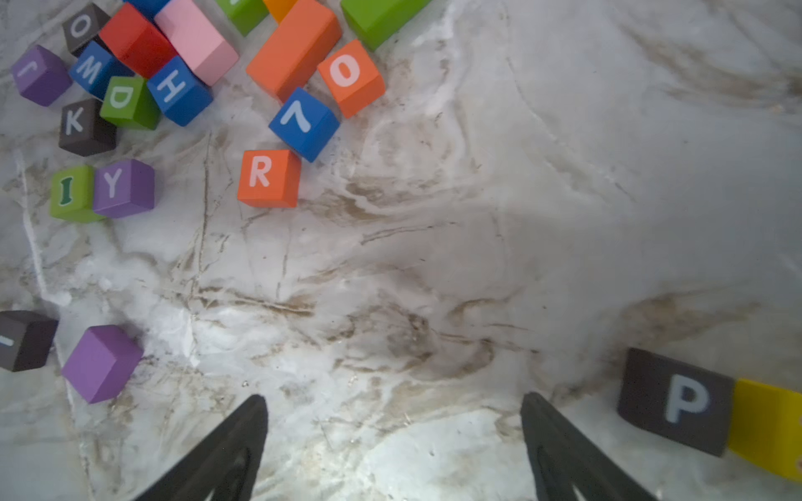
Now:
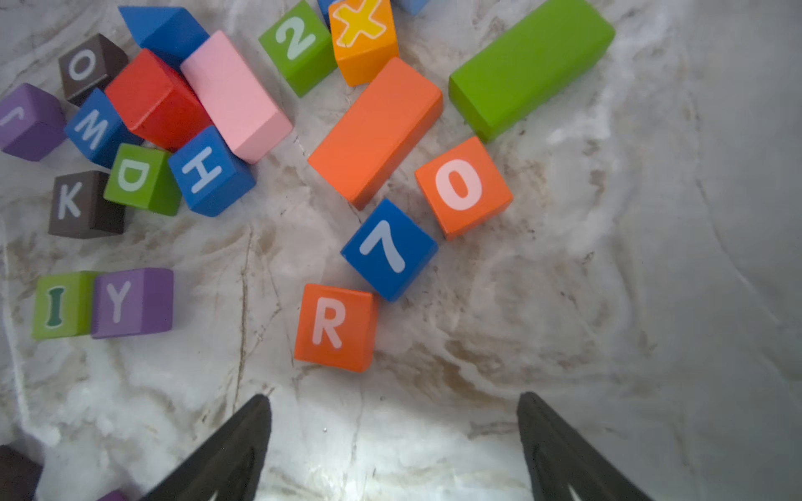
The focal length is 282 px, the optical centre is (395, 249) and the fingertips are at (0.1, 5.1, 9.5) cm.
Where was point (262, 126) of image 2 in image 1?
[214, 50]
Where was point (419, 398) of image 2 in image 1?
[328, 225]
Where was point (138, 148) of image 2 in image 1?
[124, 78]
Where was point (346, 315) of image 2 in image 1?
[272, 164]
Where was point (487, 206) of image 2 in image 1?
[363, 81]
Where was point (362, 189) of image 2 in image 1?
[282, 84]
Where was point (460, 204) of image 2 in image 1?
[346, 83]
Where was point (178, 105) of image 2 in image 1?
[153, 42]
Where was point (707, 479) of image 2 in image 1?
[512, 242]
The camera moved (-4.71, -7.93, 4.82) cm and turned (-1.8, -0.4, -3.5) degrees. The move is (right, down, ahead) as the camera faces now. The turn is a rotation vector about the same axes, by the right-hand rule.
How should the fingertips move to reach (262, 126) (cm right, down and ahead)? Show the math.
Same point in image 1: (214, 50)
Lens distortion: small, but non-square pixels can throw off triangulation
Estimated depth ≈ 13.2 cm
Right of the camera ≈ -6.2 cm
Down from the camera ≈ -5.4 cm
Offset = (right, down, depth) - fingertips = (-6.2, -5.4, 13.2) - (0.1, 5.1, 9.5) = (-6.3, -10.5, 3.7) cm
Would closing now pinch that exact spot? no
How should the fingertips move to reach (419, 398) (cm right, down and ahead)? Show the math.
Same point in image 1: (328, 225)
Lens distortion: small
With the camera's turn undone = (328, 225) rotated by (1.8, 0.4, 3.5) degrees = (332, 212)
Parallax in y = 212 - 398 = -186 px
Pixels from centre = 212 - 249 = -37 px
Depth = (focal length * move down - pixels from centre * move ahead) / parallax = (282 * (-7.93) - (-37) * 4.82) / (-186) = (-2236.26 - (-178.34)) / (-186) = -2057.92 / (-186) = 11.1 cm
Right of the camera ≈ 0.9 cm
Down from the camera ≈ 5.5 cm
Offset = (right, down, depth) - fingertips = (0.9, 5.5, 11.1) - (0.1, 5.1, 9.5) = (0.8, 0.4, 1.6) cm
Would closing now pinch that exact spot? maybe
